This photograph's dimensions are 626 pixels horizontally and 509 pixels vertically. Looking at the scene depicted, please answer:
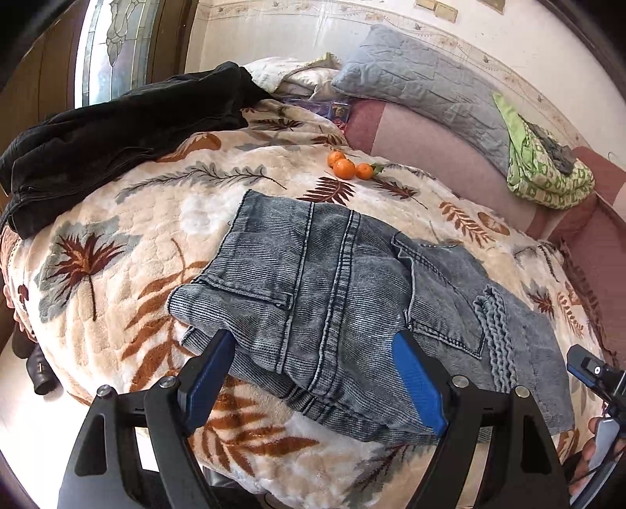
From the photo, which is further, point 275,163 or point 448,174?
point 448,174

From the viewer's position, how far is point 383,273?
16.3 centimetres

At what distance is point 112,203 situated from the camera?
20.7 centimetres

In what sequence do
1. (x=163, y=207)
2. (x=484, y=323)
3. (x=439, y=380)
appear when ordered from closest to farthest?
(x=439, y=380), (x=484, y=323), (x=163, y=207)

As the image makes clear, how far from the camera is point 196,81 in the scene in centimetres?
30.0

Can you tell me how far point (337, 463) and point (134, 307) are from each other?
176 mm

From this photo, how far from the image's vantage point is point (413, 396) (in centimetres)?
7.9

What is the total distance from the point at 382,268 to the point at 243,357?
11.0cm

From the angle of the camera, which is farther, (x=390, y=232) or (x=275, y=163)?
(x=275, y=163)

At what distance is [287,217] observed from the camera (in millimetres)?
199

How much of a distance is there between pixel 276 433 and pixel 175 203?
0.805ft

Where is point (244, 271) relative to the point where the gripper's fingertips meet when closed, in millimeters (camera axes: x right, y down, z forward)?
(-45, -33, 28)

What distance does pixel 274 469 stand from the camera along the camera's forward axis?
105 mm

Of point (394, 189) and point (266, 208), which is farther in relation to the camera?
point (394, 189)

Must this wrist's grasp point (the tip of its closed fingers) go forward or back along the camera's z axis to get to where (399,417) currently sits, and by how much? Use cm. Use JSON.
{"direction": "back", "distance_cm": 2.6}

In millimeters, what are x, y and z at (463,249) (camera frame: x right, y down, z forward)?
(206, -26, 280)

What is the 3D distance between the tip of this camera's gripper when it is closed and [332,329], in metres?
0.013

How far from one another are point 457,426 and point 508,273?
0.390m

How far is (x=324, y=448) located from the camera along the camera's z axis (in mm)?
118

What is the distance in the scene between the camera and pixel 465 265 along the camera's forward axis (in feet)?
0.859

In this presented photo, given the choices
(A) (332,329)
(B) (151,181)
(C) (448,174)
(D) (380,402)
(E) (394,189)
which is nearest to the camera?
(D) (380,402)

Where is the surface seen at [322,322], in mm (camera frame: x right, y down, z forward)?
(6, 31, 139)

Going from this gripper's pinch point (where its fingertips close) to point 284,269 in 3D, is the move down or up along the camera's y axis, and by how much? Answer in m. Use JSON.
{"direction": "up", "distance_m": 0.034}

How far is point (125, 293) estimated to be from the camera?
0.474 ft

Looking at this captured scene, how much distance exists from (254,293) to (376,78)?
697 mm

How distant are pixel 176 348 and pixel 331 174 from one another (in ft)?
1.218

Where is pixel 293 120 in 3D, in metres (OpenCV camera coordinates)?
(-0.048, -0.392, 0.545)
